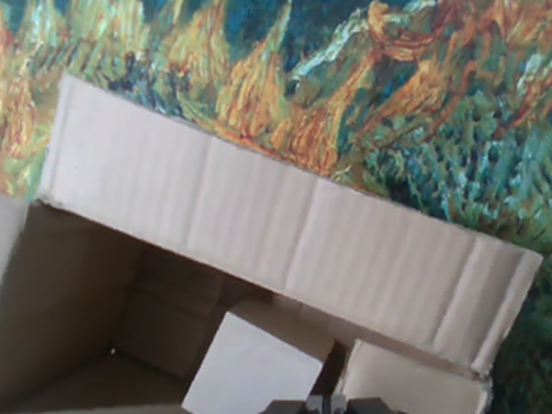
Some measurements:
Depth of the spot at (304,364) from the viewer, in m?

0.355 m

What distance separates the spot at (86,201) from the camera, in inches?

11.5 in

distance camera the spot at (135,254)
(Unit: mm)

420 mm

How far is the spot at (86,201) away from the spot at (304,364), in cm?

14.0 cm

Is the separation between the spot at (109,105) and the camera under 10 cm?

No

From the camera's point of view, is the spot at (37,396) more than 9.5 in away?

Yes

